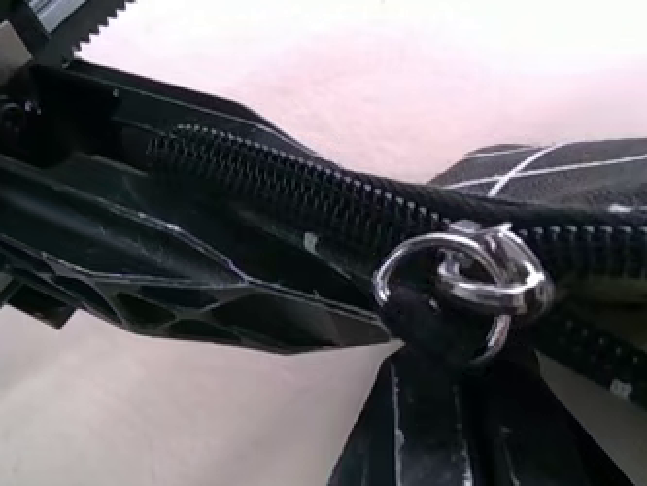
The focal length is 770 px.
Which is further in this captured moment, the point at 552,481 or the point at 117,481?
the point at 117,481

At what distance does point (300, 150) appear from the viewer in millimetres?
95

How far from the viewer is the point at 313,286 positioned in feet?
0.29

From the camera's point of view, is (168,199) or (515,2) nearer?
(168,199)

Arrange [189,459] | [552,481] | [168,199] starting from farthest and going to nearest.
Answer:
1. [189,459]
2. [168,199]
3. [552,481]

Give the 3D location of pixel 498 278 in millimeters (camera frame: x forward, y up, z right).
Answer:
(69, -3, 16)

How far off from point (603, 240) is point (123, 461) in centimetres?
14.8

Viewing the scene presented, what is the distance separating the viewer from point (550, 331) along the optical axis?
0.07 m

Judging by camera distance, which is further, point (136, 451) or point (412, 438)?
point (136, 451)

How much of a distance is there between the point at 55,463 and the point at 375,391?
145 mm

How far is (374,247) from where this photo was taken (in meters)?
0.08

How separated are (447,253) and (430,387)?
13mm

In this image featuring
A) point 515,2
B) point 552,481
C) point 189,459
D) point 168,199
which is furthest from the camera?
point 515,2

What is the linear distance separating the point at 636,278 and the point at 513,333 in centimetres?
1.3

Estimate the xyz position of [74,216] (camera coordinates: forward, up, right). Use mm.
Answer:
(112, 4, -35)

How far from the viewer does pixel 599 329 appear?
0.240ft

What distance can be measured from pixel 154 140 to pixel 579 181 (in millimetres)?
59

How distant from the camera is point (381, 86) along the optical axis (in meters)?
0.23

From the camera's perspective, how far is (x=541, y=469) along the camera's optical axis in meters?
0.06

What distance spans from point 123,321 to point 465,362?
0.06 metres

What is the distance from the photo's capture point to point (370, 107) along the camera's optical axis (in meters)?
0.23

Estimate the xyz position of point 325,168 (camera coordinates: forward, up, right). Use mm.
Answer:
(86, 8, 0)

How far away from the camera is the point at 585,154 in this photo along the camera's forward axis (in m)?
0.10
